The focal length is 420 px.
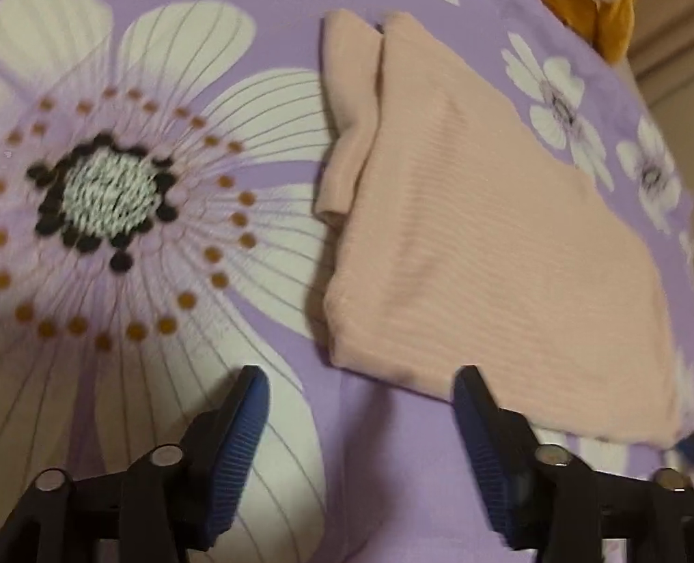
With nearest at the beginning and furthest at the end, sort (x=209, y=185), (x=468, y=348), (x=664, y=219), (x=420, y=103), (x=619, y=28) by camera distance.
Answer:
(x=209, y=185) → (x=468, y=348) → (x=420, y=103) → (x=619, y=28) → (x=664, y=219)

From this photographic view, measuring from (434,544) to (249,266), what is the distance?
12.4cm

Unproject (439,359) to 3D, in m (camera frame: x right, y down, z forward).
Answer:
(0.037, 0.031, 0.164)

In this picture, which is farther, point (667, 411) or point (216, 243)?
point (667, 411)

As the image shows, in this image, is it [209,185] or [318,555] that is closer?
[318,555]

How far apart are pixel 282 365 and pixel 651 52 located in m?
1.673

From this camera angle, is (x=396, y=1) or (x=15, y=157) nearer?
(x=15, y=157)

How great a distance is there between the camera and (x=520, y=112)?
355mm

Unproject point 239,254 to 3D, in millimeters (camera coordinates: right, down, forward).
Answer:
(-36, -9, 138)

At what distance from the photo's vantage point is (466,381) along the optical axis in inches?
4.13

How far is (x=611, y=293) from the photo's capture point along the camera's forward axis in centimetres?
27.2

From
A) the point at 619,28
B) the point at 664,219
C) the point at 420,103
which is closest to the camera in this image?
the point at 420,103

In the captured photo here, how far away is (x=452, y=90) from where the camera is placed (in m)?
0.252

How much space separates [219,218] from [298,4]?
0.167 m

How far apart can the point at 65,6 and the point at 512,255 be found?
254mm

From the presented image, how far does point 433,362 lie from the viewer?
0.162m

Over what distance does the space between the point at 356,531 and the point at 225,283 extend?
0.093m

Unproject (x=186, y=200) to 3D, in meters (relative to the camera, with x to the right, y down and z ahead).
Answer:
(-0.055, -0.027, 0.134)

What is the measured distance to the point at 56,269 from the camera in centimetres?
10.0

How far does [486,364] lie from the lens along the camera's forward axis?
174 millimetres

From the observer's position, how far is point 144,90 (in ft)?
0.452

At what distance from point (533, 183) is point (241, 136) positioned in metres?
0.199

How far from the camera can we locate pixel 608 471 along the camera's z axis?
22.8 cm
